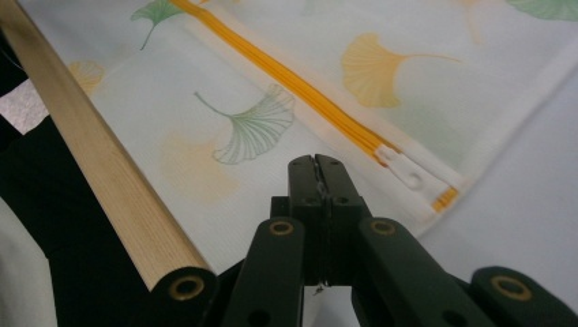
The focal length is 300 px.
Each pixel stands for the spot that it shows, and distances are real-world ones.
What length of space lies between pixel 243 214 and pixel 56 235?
0.21 meters

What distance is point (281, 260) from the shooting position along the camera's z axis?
0.06m

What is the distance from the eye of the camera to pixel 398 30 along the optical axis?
174 mm

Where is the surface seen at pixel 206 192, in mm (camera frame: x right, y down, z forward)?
(-42, 15, 151)

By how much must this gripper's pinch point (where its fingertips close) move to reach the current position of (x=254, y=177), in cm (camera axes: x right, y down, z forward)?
(-2.6, 0.1, 3.5)

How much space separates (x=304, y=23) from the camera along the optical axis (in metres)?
0.19

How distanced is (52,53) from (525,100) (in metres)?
0.35

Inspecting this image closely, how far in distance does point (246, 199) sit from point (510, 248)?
11.2 centimetres

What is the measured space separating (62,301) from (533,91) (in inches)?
13.05

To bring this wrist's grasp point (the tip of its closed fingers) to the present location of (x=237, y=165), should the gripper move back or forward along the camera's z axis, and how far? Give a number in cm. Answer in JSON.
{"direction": "forward", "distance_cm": 4.0}

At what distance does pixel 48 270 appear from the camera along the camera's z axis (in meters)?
0.24

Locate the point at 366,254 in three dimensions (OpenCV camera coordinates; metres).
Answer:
(0.016, 0.019, 0.062)

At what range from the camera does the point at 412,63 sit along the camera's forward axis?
0.16 m

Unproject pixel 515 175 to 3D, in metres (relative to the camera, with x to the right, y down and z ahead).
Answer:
(0.097, 0.005, 0.125)

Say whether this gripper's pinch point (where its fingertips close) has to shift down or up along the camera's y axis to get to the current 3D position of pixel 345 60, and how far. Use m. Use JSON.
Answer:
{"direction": "up", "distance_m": 0.065}

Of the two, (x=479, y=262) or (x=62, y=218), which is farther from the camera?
(x=62, y=218)

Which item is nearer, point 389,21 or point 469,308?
point 469,308

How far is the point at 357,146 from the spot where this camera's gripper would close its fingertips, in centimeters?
4.1

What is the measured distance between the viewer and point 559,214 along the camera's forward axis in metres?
0.12

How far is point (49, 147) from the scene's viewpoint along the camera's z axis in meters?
0.30

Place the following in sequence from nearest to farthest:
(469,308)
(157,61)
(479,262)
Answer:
(469,308), (479,262), (157,61)

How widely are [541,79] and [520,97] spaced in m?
0.02

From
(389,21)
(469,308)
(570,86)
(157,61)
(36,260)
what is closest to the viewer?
(469,308)

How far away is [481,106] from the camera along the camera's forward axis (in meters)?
0.14

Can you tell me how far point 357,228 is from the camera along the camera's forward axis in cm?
6.8

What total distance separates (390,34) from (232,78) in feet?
0.32
